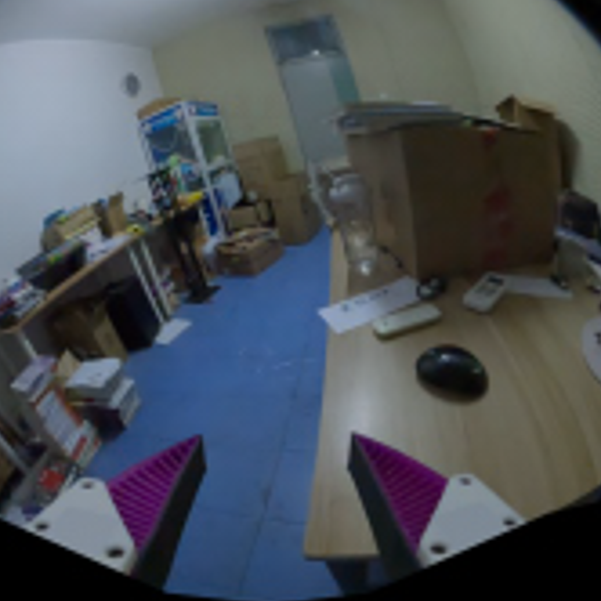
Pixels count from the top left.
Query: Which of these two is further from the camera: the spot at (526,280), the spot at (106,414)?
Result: The spot at (106,414)
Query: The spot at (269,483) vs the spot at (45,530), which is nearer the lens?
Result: The spot at (45,530)
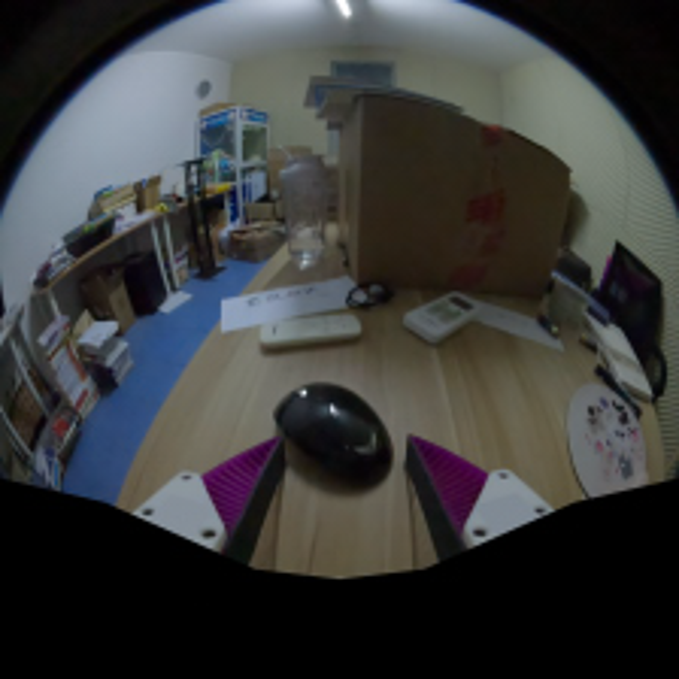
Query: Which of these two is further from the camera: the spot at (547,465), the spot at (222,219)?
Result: The spot at (222,219)
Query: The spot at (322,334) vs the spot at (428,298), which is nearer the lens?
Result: The spot at (322,334)
